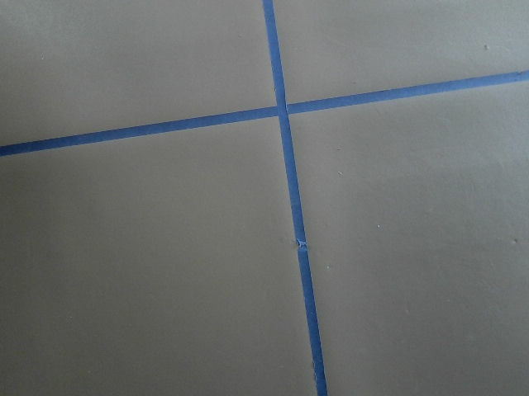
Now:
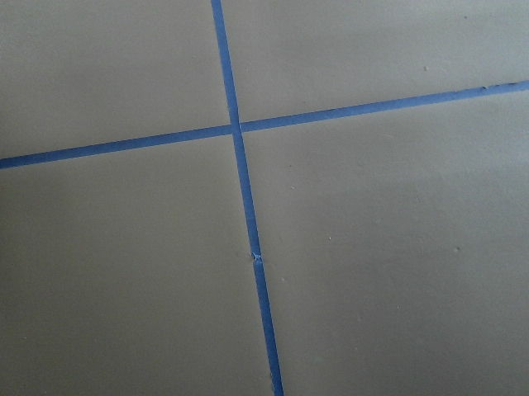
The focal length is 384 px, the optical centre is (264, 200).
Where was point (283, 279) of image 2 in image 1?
[329, 267]
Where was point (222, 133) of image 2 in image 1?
[268, 115]
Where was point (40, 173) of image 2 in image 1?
[85, 154]
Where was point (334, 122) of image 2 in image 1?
[386, 104]
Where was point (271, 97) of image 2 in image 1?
[320, 78]
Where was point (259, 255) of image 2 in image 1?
[304, 241]
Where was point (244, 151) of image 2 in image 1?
[290, 134]
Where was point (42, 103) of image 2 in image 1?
[88, 83]
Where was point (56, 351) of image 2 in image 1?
[100, 332]
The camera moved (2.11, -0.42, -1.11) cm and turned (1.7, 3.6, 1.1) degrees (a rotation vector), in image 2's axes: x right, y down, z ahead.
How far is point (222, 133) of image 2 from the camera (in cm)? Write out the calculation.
Same point in image 1: (268, 115)
Lens distortion: small
Without the rotation = (268, 115) rotated by (-1.7, -3.6, -1.1) degrees = (242, 127)
Parallax in x = 242 − 222 = 20 px
Pixels from centre = 242 − 264 = -22 px
Depth = (focal length × move right − pixels from centre × move ahead) / parallax = (384 × 2.11 − (-22) × (-1.11)) / 20 = (810.24 − 24.42) / 20 = 785.82 / 20 = 39.3 cm
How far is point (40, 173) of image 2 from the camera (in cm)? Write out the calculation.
Same point in image 1: (85, 154)
Lens distortion: small
Without the rotation = (85, 154) rotated by (-1.7, -3.6, -1.1) degrees = (55, 168)
Parallax in x = 55 − 40 = 15 px
Pixels from centre = 55 − 264 = -209 px
Depth = (focal length × move right − pixels from centre × move ahead) / parallax = (384 × 2.11 − (-209) × (-1.11)) / 15 = (810.24 − 231.99) / 15 = 578.25 / 15 = 38.5 cm
